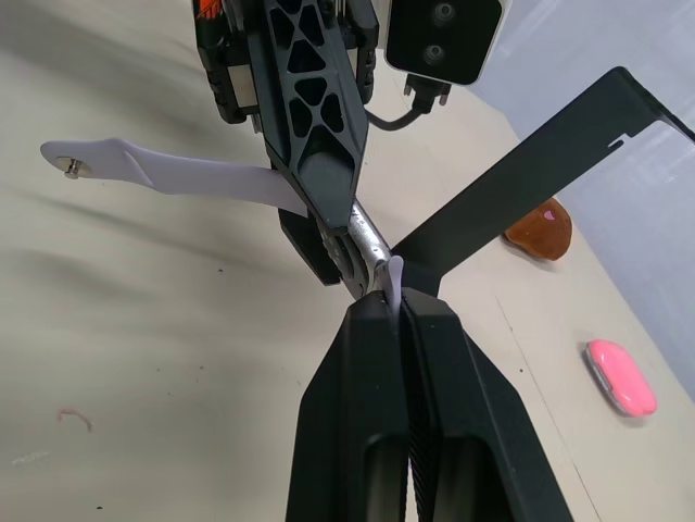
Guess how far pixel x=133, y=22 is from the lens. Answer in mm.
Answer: 280
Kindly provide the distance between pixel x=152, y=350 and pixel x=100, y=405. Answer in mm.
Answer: 26
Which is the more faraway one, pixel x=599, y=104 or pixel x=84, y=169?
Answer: pixel x=599, y=104
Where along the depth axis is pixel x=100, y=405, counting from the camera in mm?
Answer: 137
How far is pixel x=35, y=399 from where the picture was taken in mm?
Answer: 128
